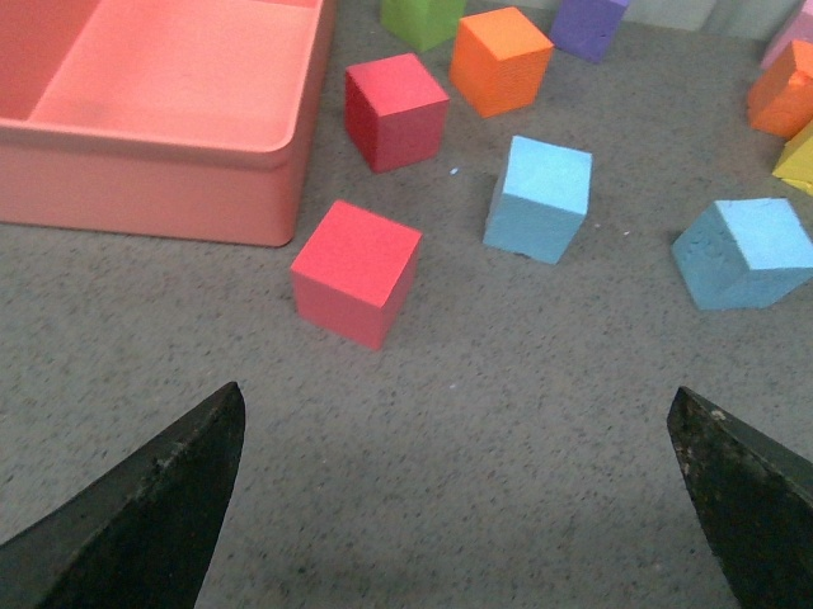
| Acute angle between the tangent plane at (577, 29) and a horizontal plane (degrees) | 84 |
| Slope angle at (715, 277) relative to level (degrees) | 88 |
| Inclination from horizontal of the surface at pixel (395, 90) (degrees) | 1 |
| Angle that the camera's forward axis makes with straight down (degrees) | 32 |
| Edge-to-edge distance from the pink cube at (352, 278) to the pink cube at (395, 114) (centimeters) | 8.7 |
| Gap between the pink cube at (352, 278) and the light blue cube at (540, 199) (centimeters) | 7.0 |
